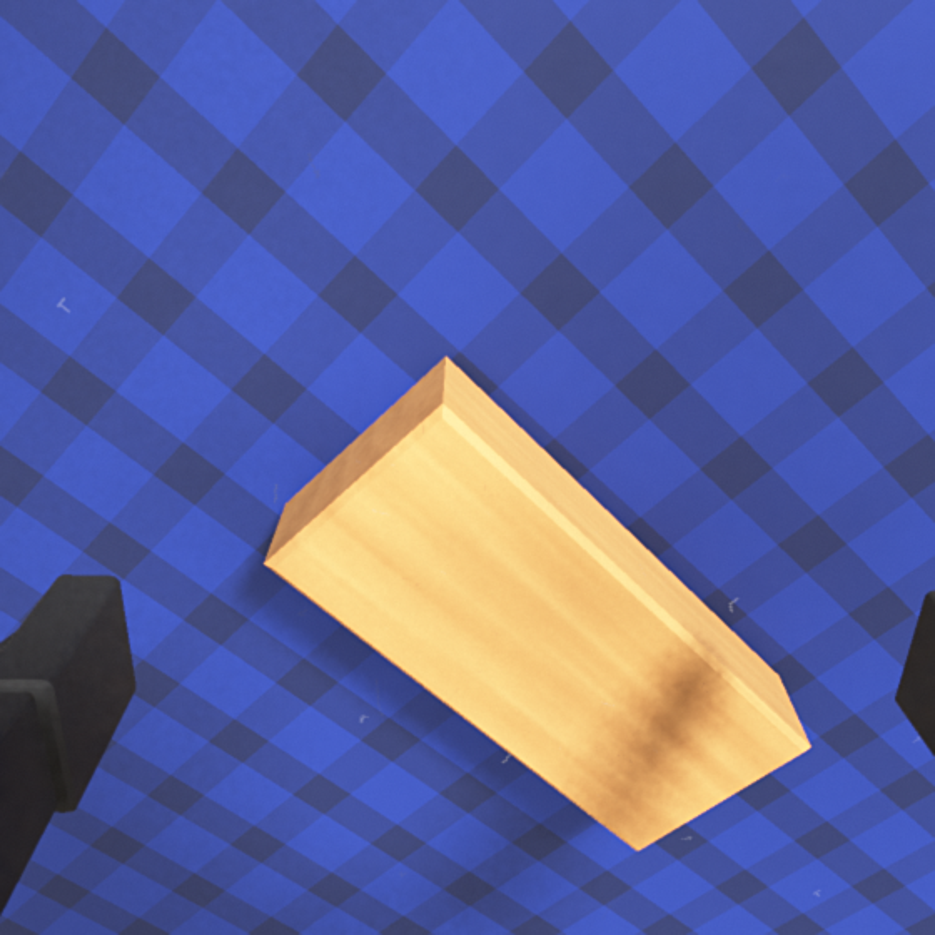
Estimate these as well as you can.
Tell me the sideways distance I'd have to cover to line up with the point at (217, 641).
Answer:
left 5.3 cm
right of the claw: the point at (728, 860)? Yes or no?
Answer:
yes
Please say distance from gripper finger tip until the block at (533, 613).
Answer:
3.8 cm
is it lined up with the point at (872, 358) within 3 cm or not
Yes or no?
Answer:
no
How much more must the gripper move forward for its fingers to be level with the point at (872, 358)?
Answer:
5.0 cm
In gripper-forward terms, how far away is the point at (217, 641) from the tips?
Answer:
5.6 cm
